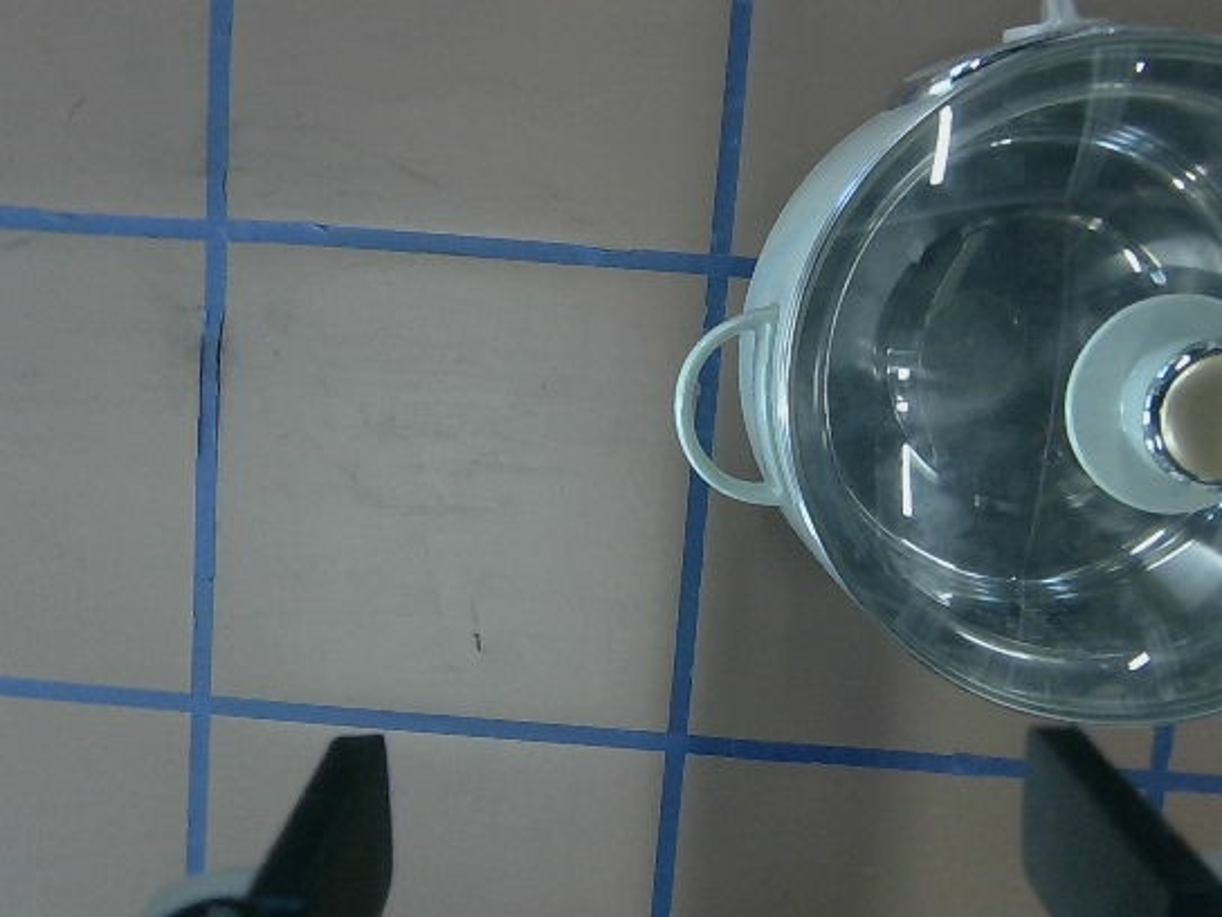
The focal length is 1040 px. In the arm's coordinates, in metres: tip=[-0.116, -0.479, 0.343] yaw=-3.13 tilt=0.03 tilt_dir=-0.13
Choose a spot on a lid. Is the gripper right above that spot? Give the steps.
Lid: at (969, 403)
Spot straight below the gripper: (665, 428)
Error right in the picture ≈ 0.132 m
Error up in the picture ≈ 0.016 m
Picture right, in the arm's axes = (cos(yaw), sin(yaw)) = (cos(-3.13), sin(-3.13)) = (-1.000, -0.012)
Picture up, in the arm's axes = (-sin(yaw), cos(yaw)) = (0.012, -1.000)
Move = error right * picture right + error up * picture up = 0.132 * (-1.000, -0.012) + 0.016 * (0.012, -1.000) = (-0.132, -0.018) m
Goal = tip + move = (-0.116, -0.479) + (-0.132, -0.018) = (-0.248, -0.497) m
Length of the move = sqrt((-0.132)^2 + (-0.018)^2) = 0.133 m
Lined up (within 0.02 m)? 0.133 >= 0.02, so no
